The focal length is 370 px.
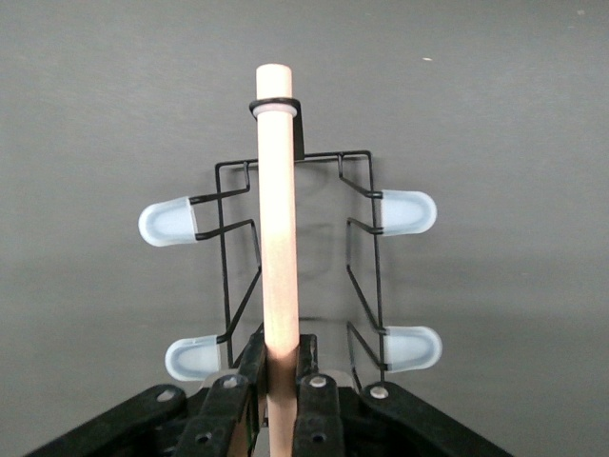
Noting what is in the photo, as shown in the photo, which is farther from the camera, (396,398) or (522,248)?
(522,248)

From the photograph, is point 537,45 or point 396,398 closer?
point 396,398

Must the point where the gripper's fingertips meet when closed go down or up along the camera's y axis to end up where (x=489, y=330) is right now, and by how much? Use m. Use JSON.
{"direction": "down", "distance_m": 0.030}

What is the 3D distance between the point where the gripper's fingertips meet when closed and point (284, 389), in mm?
22

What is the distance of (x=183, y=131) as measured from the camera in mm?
324

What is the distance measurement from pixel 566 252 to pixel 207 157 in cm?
33.6

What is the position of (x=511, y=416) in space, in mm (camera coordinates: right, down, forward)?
(198, 179, 355)

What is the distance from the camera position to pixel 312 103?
31.9 cm

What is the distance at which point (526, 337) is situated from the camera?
0.345 meters

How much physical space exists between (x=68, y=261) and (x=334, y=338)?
0.260 metres

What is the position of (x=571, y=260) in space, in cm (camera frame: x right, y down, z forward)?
(24.2, 2.5, 33.4)

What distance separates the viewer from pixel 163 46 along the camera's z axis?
314 millimetres

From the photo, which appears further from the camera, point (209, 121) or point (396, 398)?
point (209, 121)

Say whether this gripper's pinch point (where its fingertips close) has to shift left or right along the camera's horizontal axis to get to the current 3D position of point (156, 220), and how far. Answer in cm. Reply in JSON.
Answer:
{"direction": "left", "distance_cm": 5.5}

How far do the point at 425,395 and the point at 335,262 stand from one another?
158mm

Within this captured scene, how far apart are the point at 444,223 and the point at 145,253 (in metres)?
0.275

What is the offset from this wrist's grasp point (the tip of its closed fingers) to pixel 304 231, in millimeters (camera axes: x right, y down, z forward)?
(8, -63, 171)

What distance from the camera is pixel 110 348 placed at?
35.3cm

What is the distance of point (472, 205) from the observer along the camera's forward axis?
0.329m

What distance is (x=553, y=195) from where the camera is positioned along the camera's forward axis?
327mm

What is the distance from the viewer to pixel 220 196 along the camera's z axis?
0.314m

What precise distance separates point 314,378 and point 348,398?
1.2cm

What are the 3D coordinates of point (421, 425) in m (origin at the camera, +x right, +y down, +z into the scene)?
(0.029, 0.050, 0.095)

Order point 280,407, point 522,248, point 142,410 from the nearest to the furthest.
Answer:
point 142,410, point 280,407, point 522,248

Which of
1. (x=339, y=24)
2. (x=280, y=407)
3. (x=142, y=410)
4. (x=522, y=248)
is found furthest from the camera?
(x=522, y=248)

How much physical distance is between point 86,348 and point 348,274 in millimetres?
263

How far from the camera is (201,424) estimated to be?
0.092 m
